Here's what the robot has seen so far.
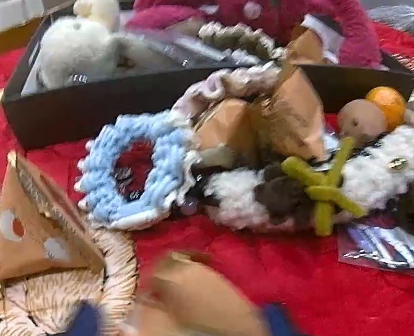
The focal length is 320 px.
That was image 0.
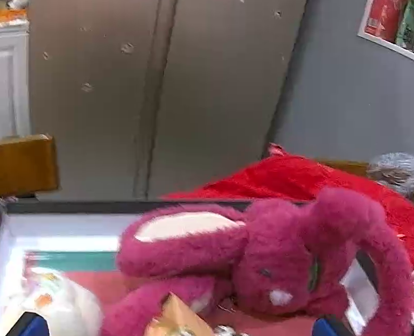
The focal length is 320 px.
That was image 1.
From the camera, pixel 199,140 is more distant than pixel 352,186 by 772 millimetres.
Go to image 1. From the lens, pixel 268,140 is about 1368 millimetres away.
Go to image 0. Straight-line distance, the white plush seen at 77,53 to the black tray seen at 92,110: 41 millimetres.
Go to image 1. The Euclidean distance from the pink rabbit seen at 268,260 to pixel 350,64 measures 972 millimetres.
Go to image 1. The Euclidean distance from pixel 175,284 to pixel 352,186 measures 338 millimetres.
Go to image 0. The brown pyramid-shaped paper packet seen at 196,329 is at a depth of 87 millimetres.
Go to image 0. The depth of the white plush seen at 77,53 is 181 millimetres.
